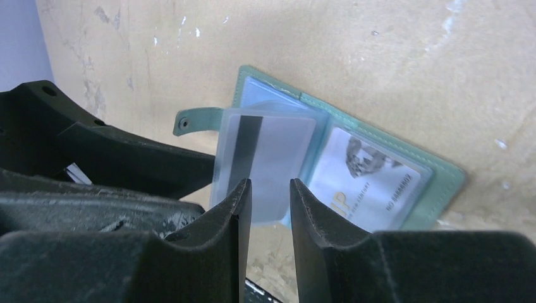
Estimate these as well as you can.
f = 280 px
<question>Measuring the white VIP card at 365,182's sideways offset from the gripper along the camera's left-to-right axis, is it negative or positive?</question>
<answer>positive</answer>
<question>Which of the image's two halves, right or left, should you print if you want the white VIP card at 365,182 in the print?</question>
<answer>right</answer>
